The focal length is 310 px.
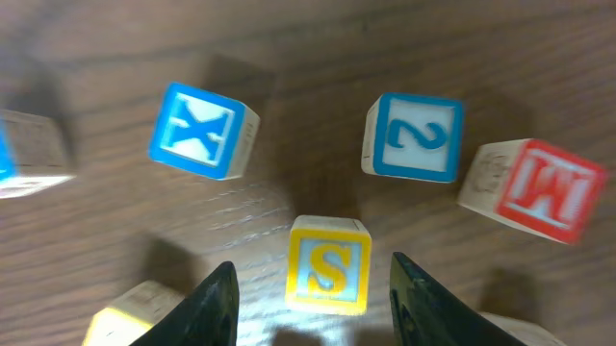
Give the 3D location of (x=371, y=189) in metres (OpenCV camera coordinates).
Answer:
(0.030, 0.008, 0.143)

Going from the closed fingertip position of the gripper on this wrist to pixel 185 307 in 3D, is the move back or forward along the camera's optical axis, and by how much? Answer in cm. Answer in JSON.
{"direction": "back", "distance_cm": 2.9}

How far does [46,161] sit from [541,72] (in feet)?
0.737

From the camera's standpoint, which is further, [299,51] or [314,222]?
[299,51]

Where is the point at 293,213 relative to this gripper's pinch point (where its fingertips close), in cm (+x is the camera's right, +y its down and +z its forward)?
(-0.5, -1.5, 5.0)

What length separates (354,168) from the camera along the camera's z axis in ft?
0.471

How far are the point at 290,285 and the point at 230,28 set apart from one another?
0.118 m

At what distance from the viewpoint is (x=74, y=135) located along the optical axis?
150 mm

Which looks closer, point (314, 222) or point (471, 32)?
point (314, 222)

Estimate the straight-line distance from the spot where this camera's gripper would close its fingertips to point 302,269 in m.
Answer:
0.016

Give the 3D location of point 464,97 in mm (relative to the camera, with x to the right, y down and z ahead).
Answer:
(73, -34, 141)

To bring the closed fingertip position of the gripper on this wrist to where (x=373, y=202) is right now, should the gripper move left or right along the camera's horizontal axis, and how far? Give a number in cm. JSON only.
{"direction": "right", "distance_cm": 3.2}

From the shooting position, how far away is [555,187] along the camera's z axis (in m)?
0.110

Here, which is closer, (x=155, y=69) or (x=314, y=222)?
(x=314, y=222)

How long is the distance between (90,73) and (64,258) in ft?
0.297

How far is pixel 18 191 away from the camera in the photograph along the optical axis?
14.0cm

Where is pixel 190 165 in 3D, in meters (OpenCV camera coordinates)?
(-0.042, -0.002, 0.116)

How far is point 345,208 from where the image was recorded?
0.144 m

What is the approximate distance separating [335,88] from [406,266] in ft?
0.295

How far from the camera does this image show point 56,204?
0.492ft

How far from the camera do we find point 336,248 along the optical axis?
110 millimetres

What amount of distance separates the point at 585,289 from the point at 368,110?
0.416 feet

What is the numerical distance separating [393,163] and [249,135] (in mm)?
60

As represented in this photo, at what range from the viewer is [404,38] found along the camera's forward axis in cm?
14.3

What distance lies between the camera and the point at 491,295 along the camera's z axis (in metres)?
0.141
